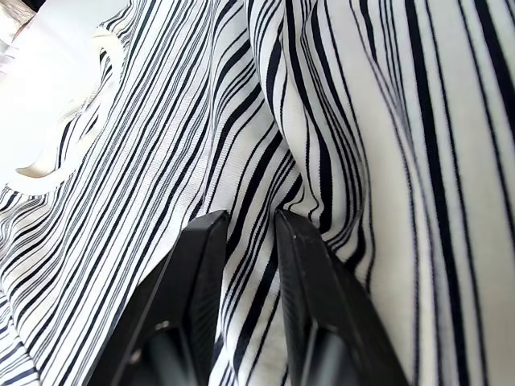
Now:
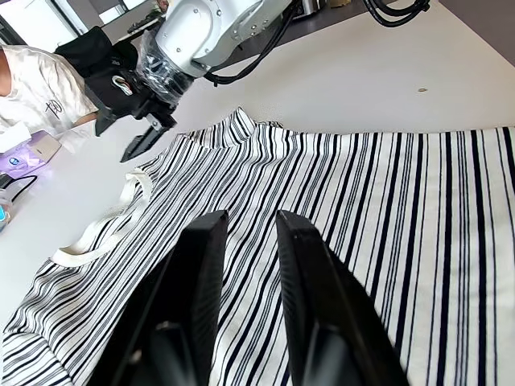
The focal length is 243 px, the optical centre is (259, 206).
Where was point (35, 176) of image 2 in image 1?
out of view
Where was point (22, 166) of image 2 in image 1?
out of view
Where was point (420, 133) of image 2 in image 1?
out of view
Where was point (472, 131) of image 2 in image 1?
out of view
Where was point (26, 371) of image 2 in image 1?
out of view
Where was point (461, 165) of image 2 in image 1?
out of view
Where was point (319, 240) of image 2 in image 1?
on the gripper
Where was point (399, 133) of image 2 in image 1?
out of view
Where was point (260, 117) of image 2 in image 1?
out of view
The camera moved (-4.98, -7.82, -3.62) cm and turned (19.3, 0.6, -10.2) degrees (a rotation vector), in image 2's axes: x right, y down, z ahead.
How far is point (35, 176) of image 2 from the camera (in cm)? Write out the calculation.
Same point in image 1: out of view, so can't triangulate
Estimated depth ≈ 65.0 cm
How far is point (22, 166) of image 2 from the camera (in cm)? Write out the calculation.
Same point in image 1: out of view, so can't triangulate
Estimated depth ≈ 66.0 cm
